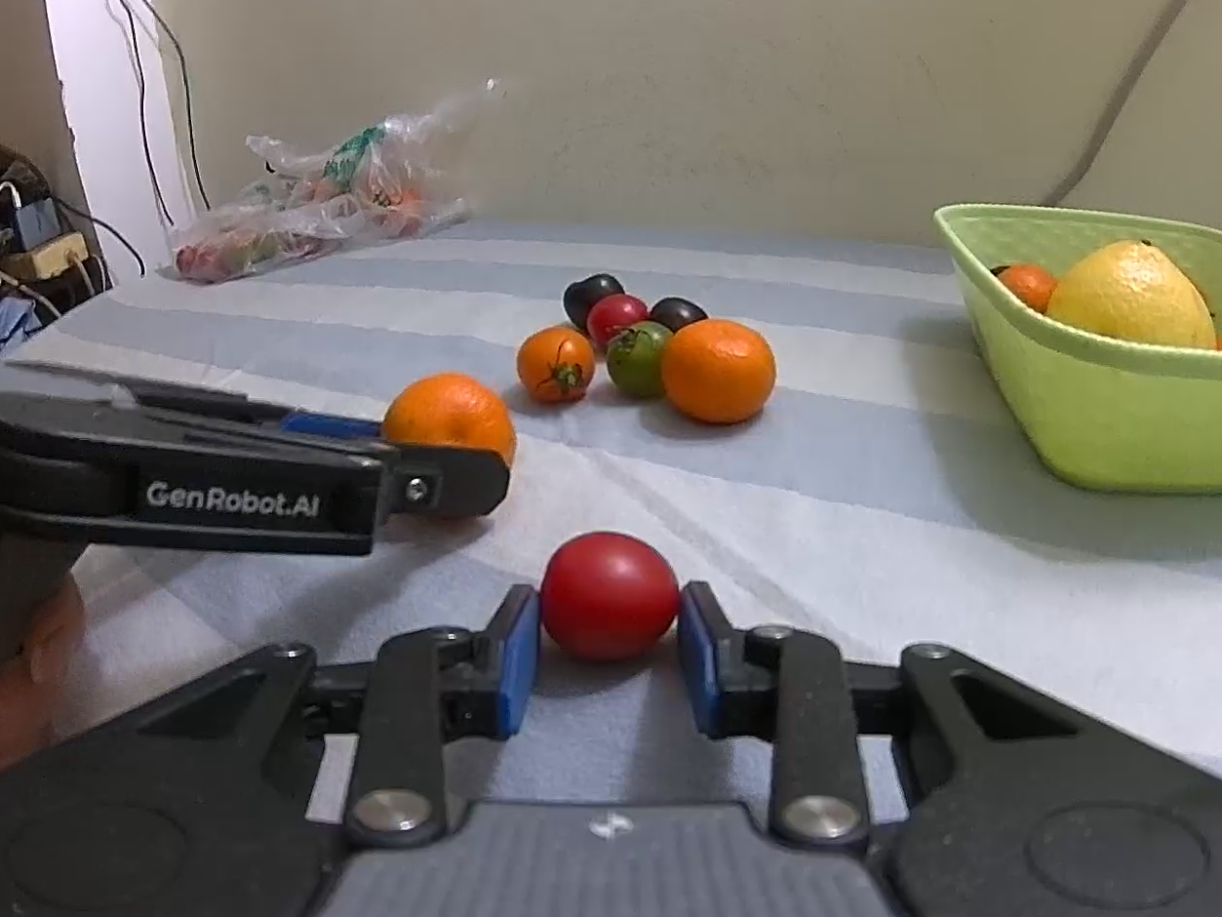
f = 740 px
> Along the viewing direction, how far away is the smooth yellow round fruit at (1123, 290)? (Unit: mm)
It's roughly 182 mm from the lens.
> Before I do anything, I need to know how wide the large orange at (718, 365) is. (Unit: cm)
Probably around 3.8 cm.
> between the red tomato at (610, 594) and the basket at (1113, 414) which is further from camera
The farther one is the basket.
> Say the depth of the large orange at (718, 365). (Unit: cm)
23.6 cm from the camera.
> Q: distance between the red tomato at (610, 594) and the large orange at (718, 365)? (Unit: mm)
It comes to 117 mm.
